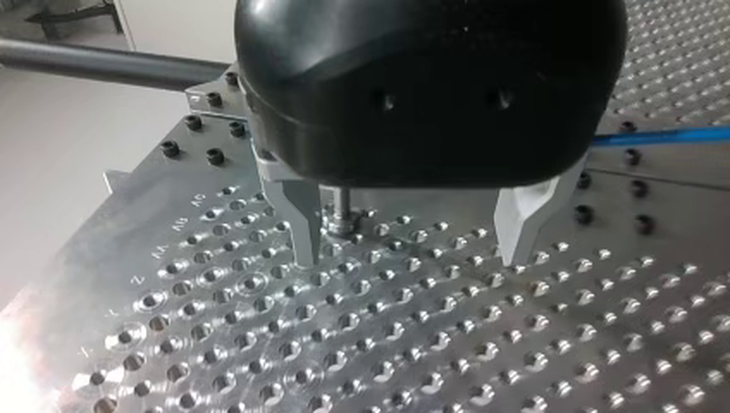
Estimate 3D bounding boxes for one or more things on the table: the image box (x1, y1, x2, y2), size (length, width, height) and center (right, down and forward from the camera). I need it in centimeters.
- metal bolt: [327, 188, 356, 236]; [1.3, 0.8, 2.5]; [-1.2, 0.3, 26.4] cm

